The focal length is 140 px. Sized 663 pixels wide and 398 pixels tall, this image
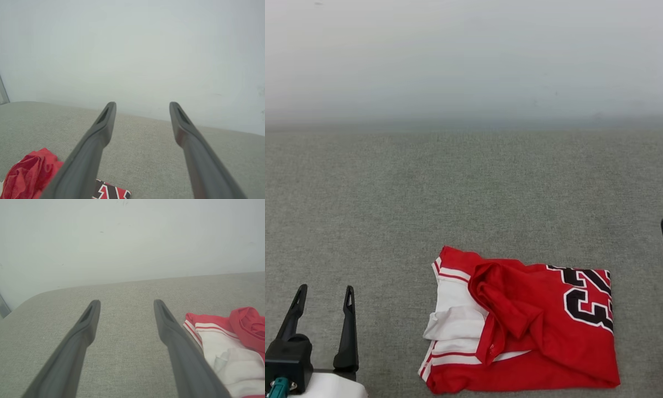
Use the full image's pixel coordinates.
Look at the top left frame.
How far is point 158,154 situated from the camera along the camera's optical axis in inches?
12.14

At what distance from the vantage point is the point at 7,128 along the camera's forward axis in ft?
1.341

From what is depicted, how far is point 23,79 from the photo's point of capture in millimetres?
863

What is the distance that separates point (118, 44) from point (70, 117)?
35.5 centimetres

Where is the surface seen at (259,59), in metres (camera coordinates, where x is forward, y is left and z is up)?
(0.437, -0.452, 0.143)

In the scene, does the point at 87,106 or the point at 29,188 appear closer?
the point at 29,188

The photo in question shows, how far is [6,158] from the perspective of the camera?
0.989 feet

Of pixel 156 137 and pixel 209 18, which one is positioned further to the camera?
pixel 209 18

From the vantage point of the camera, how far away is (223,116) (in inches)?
21.59

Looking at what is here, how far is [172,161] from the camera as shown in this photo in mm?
289

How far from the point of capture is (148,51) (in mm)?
557

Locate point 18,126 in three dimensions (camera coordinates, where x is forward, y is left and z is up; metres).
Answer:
(0.423, 0.347, -0.081)

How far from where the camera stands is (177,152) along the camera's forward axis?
0.313 meters

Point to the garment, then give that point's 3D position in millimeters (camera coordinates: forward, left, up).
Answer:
[32,171], at (218, 159, -114)

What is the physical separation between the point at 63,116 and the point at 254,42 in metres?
0.712

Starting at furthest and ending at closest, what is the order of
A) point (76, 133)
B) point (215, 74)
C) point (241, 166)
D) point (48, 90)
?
1. point (48, 90)
2. point (215, 74)
3. point (76, 133)
4. point (241, 166)

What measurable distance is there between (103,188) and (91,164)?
18.9cm

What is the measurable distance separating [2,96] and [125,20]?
1031 mm
